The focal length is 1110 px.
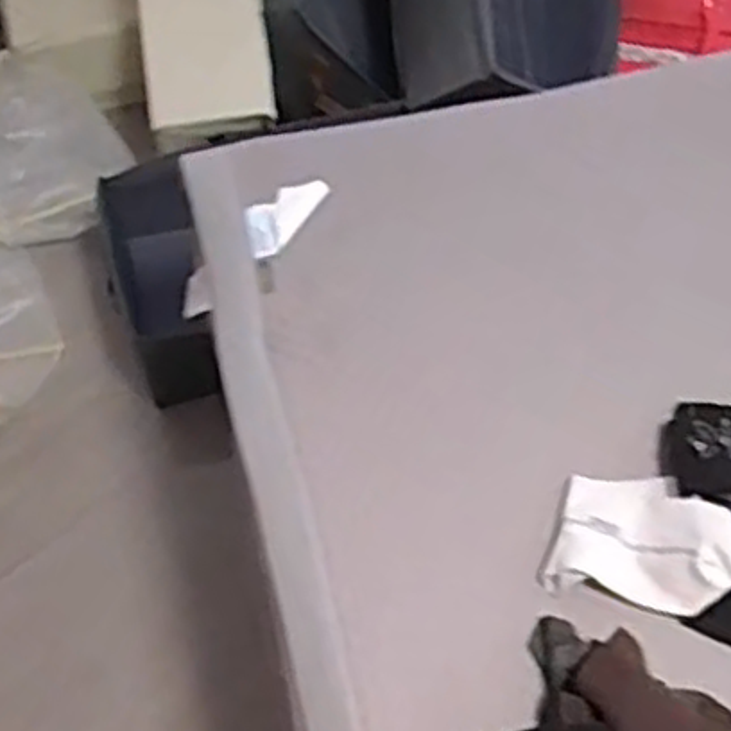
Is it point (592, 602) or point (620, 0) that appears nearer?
point (592, 602)

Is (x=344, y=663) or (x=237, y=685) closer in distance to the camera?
(x=344, y=663)

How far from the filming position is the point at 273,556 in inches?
35.53

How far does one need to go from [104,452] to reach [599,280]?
76.9cm

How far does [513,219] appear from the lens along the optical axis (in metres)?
1.089

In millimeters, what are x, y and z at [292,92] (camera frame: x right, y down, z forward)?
(-97, -367, 1477)

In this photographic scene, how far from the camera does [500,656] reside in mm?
871

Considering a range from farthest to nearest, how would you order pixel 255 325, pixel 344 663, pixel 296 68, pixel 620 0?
pixel 620 0
pixel 296 68
pixel 255 325
pixel 344 663

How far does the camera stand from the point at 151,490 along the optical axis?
1.486 m

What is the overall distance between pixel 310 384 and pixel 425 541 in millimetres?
174

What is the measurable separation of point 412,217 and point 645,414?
11.02 inches

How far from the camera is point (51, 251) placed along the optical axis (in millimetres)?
1602

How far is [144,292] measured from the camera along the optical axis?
1559 millimetres

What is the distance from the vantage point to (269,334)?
101.6cm

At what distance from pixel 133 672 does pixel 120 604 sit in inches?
3.85

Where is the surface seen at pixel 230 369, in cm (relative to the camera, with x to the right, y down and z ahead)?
(-12.1, 0.4, 99.5)

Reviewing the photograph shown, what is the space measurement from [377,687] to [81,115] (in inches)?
43.76

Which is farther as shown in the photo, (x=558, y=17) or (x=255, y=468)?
(x=558, y=17)

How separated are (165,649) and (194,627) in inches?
1.70

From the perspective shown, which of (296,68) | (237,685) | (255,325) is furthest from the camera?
(296,68)

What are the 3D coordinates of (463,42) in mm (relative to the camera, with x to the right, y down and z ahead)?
(128, -424, 1451)

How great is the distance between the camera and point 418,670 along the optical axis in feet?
2.828

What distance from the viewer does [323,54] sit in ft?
5.135
